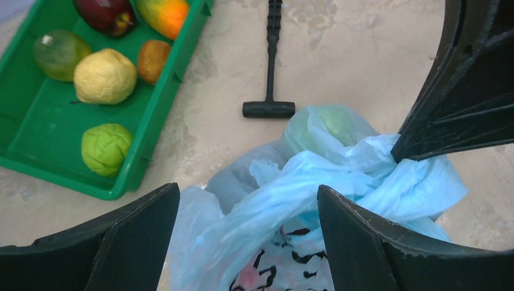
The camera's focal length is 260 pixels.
Does the green fruit at 108,139 sit on the left-hand side of the gripper in this picture? Format: JSON
Answer:
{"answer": true}
Are my fingertips within 800 mm of the green tray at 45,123? Format: JSON
Answer:
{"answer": true}
In gripper-forward terms, how far away is the green fruit at 108,139 from the tips? Report lengths in millimetres. A rough figure will do. Format: JSON
Answer:
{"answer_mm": 137}
From the wrist camera, does the small brown-orange fruit at 154,51 show up left or right of the gripper? Format: JSON
Answer:
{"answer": "left"}
